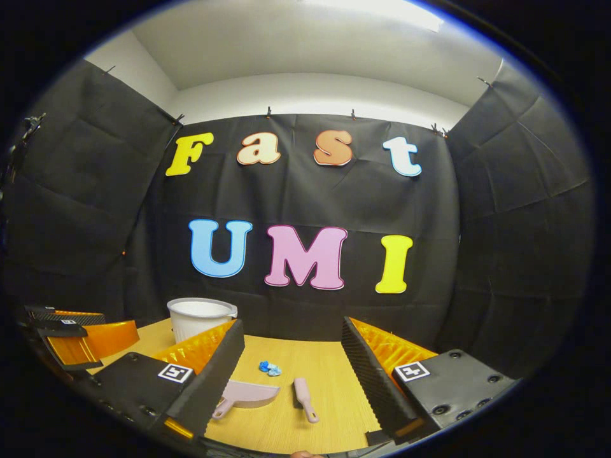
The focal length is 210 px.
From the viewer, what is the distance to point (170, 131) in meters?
1.01

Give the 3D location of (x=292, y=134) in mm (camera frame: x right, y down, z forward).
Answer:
(-65, -611, 1043)

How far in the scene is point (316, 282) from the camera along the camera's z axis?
865 millimetres

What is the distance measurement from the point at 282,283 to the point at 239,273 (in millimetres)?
211

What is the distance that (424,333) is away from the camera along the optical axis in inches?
30.98

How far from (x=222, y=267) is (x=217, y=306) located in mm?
322

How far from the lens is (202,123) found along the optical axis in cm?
109.0

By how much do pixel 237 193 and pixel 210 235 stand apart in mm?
273

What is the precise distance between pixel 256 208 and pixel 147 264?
2.409 ft

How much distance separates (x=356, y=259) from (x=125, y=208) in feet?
3.93

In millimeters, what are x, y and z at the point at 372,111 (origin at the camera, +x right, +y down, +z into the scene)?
(475, -909, 1121)

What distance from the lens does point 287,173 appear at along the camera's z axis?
3.196 ft

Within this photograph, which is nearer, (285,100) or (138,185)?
(138,185)

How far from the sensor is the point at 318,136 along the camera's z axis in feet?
3.39

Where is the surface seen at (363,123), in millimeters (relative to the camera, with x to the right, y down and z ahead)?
(365, -731, 1060)

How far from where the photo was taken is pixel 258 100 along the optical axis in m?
1.17

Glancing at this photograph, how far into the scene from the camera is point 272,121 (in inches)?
42.16

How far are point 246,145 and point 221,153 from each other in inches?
6.14

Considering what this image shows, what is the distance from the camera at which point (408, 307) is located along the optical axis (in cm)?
82.5

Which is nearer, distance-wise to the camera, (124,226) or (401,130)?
(124,226)
